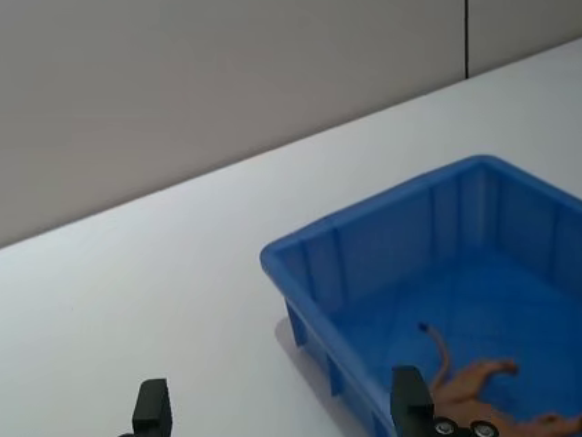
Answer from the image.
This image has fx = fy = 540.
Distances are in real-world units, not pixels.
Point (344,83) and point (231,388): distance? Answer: 39.6 centimetres
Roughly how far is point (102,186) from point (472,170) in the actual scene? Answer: 34.5 centimetres
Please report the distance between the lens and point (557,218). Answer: 33.0 centimetres
